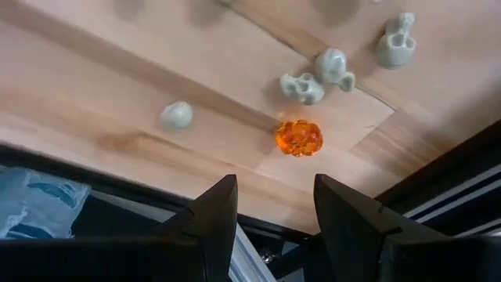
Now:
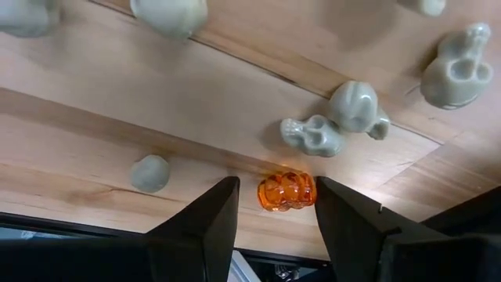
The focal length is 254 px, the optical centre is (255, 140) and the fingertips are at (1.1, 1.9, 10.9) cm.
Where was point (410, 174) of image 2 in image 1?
[375, 138]
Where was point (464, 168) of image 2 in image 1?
[419, 138]
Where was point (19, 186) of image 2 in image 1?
[62, 122]
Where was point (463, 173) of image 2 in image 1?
[418, 143]
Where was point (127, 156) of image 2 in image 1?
[161, 100]
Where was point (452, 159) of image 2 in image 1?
[407, 127]
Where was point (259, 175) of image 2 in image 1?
[259, 128]
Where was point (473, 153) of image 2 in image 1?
[420, 121]
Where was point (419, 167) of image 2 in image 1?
[381, 132]
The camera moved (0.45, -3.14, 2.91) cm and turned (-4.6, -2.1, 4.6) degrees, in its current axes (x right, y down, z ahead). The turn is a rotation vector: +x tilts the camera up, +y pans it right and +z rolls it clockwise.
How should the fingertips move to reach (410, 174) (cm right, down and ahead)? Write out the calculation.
In image 1: (375, 138)
Lens distortion: small
Without the rotation = (375, 138) rotated by (4.6, 2.1, -4.6) degrees = (386, 107)
Disparity in y = 107 - 174 = -67 px
Pixels from centre = 107 - 140 = -33 px
Depth = (focal length * move down - pixels from centre * move ahead) / disparity = (254 * (-3.14) - (-33) * 2.91) / (-67) = (-797.56 - (-96.03)) / (-67) = -701.53 / (-67) = 10.5 cm
Right of the camera = (x - centre x) * depth / focal length = (410 - 255) * 10.5 / 254 = 6.4 cm
Down from the camera = (y - centre y) * depth / focal length = (174 - 140) * 10.5 / 254 = 1.4 cm
Offset = (right, down, depth) - fingertips = (6.4, 1.4, 10.5) - (1.1, 1.9, 10.9) = (5.3, -0.5, -0.4) cm
Would closing now pinch that exact spot? no
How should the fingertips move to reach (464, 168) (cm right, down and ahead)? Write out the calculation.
In image 1: (419, 138)
Lens distortion: small
Without the rotation = (419, 138) rotated by (4.6, 2.1, -4.6) degrees = (432, 103)
Disparity in y = 103 - 168 = -65 px
Pixels from centre = 103 - 140 = -37 px
Depth = (focal length * move down - pixels from centre * move ahead) / disparity = (254 * (-3.14) - (-37) * 2.91) / (-65) = (-797.56 - (-107.67)) / (-65) = -689.89 / (-65) = 10.6 cm
Right of the camera ≈ 8.9 cm
Down from the camera ≈ 1.2 cm
Offset = (right, down, depth) - fingertips = (8.9, 1.2, 10.6) - (1.1, 1.9, 10.9) = (7.8, -0.7, -0.3) cm
Would closing now pinch that exact spot? no
